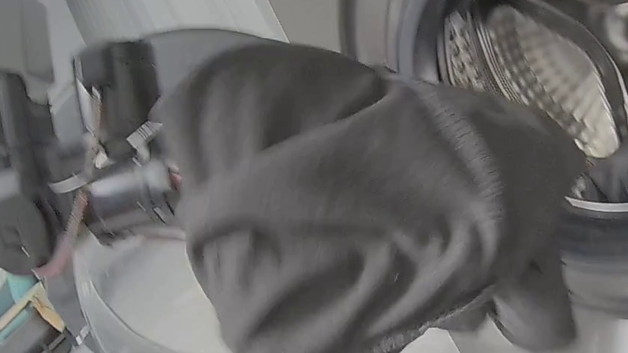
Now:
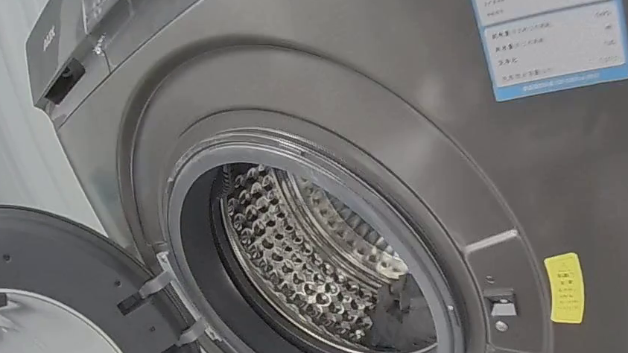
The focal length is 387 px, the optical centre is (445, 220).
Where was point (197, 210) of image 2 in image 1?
[431, 18]
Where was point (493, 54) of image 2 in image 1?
out of view
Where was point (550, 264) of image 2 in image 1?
out of view
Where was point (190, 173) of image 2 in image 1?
out of view
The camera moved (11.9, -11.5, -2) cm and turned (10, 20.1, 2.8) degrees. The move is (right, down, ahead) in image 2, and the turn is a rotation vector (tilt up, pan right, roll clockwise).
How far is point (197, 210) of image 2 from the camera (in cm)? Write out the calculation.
Match in image 1: (431, 18)
Lens distortion: too large to triangulate
Depth by eye ~ 35.9 cm
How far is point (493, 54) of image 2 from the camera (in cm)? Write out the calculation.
Match in image 1: out of view, so can't triangulate
Depth by eye ~ 18.0 cm
